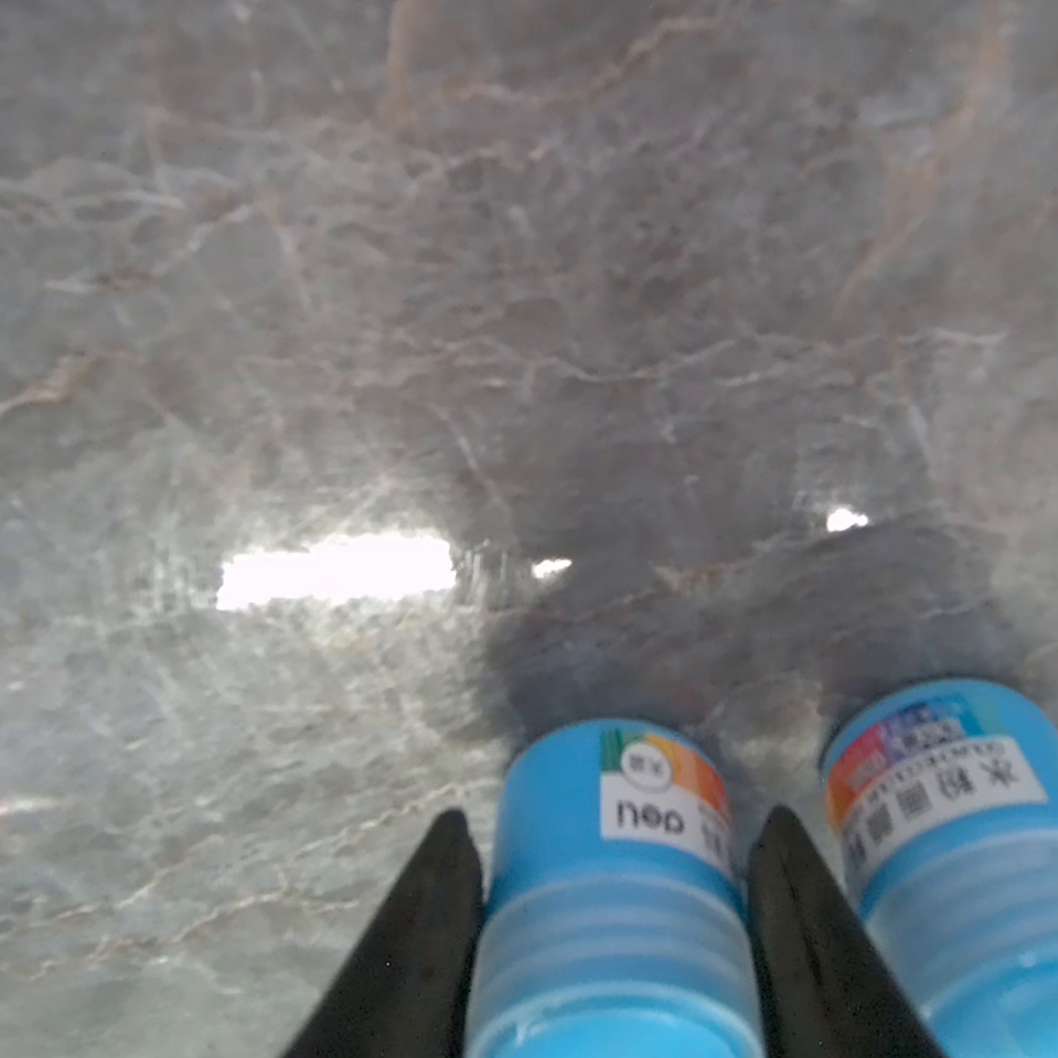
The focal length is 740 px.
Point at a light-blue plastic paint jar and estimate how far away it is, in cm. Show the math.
Location: (613, 938)
Opposite edges: (484, 917), (743, 917)
Span in pixels = 743 - 484 = 259 px
Physical span ≈ 2.8 cm
Depth = focal length · physical span / span in pixels = 740 · 2.8 / 259 = 8.0 cm
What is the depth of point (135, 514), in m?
0.090
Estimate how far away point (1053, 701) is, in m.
0.105
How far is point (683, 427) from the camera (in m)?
0.086
